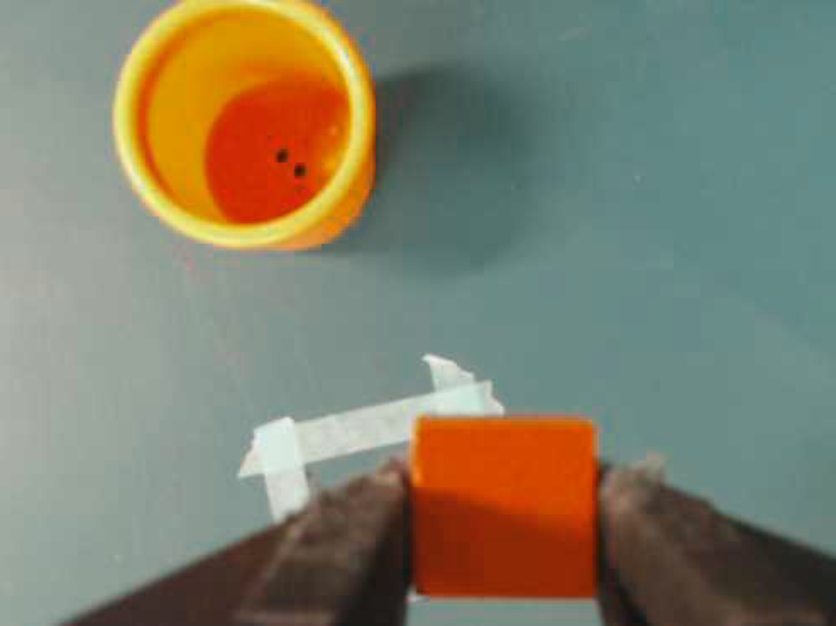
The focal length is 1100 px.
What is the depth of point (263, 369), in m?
0.26
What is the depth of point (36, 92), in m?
0.26
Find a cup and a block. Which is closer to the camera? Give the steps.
Cup: pixel (246, 124), depth ≈ 25.2 cm
Block: pixel (503, 505), depth ≈ 13.6 cm
Compare the depths: 13.6 < 25.2
Answer: block
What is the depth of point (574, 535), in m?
0.14
